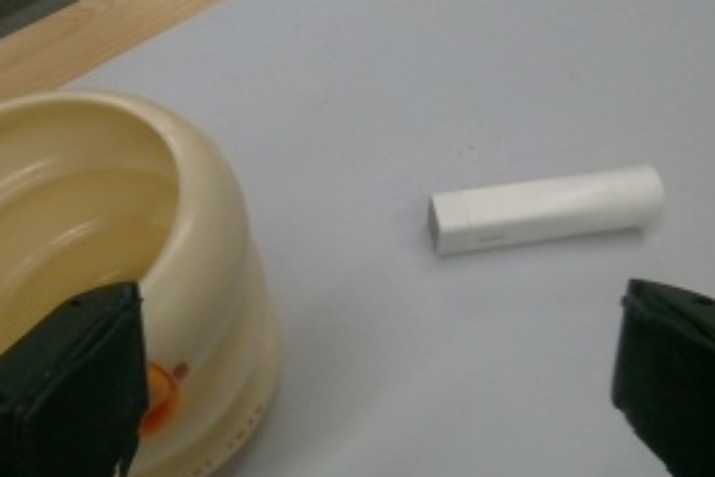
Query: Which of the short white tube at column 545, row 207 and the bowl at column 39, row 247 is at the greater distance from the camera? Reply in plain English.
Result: Comparing the bowl at column 39, row 247 and the short white tube at column 545, row 207, the more distant object is the short white tube.
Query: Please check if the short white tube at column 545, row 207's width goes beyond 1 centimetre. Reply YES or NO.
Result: YES
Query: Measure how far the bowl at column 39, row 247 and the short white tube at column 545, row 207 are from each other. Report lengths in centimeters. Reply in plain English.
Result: distance from the bowl at column 39, row 247 to the short white tube at column 545, row 207 is roughly 18.5 centimetres
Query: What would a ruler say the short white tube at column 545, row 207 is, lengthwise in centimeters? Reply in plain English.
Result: Measured along its longest side, the short white tube at column 545, row 207 is about 9.2 centimetres.
